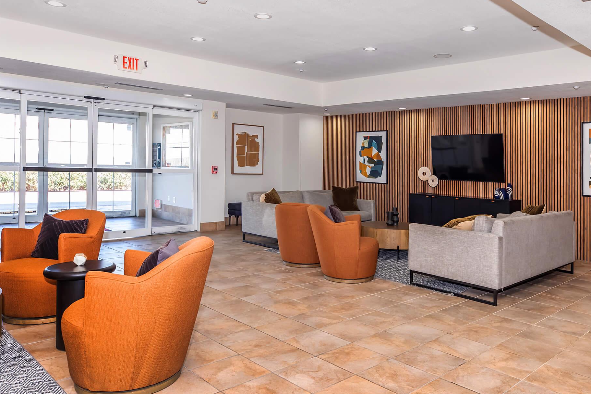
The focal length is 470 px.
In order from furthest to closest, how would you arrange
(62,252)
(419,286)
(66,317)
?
(419,286) → (62,252) → (66,317)

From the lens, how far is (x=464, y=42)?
5.89m

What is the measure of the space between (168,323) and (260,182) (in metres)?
8.37

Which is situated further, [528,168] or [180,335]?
[528,168]

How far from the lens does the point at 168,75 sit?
728 cm

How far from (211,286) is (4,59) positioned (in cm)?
373

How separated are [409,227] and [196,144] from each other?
5021 millimetres

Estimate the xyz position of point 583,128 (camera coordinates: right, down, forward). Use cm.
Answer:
(453, -108, 707)

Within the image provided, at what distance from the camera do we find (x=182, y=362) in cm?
318

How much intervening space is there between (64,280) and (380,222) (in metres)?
5.36

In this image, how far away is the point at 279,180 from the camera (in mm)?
11434

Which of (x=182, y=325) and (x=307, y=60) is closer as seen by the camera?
(x=182, y=325)

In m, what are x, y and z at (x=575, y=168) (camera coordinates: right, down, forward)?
(4.46, -0.45, 7.19)

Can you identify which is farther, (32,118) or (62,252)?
(32,118)

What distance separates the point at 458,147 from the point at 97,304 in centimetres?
739

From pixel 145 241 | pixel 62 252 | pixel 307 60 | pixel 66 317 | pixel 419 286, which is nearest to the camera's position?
pixel 66 317

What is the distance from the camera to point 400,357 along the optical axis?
349 centimetres

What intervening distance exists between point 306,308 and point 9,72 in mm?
5666

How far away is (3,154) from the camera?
7521 millimetres

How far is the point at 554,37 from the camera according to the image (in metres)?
5.54

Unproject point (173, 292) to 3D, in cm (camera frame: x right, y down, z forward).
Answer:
(-72, 56, 284)

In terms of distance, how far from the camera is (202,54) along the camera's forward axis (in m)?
7.16

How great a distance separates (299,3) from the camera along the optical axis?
474 cm
